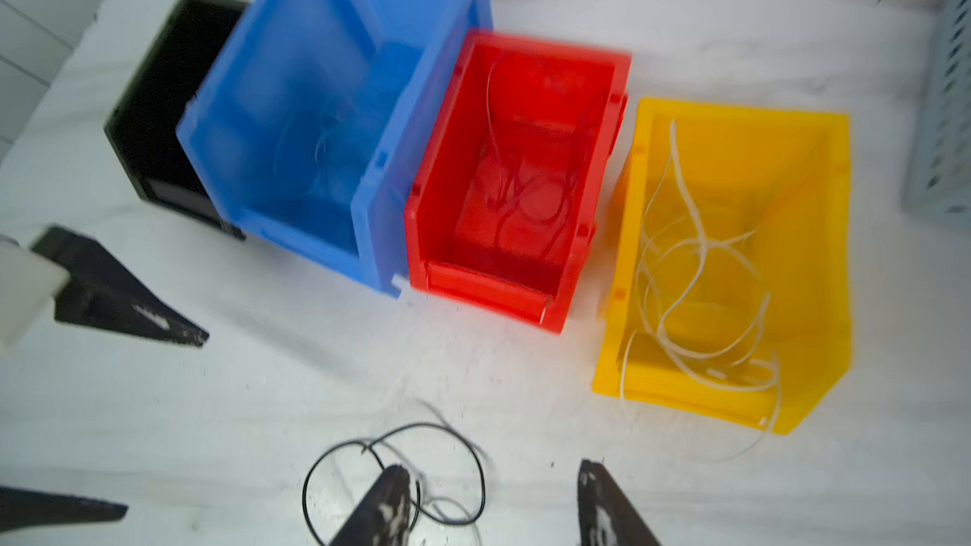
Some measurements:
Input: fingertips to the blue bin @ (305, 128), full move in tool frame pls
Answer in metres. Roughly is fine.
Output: left: 0.17 m; up: 0.06 m; forward: 0.28 m
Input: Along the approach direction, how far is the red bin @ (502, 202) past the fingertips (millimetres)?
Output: 246 mm
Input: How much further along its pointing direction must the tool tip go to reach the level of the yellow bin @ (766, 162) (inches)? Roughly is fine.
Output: 8 in
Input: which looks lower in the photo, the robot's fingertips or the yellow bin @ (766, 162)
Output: the robot's fingertips
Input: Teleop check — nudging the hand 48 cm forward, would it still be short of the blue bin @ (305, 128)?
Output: nope
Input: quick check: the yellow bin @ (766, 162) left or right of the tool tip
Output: right
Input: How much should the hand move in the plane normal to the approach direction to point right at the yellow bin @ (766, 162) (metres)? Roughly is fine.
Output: right: 0.19 m; up: 0.04 m
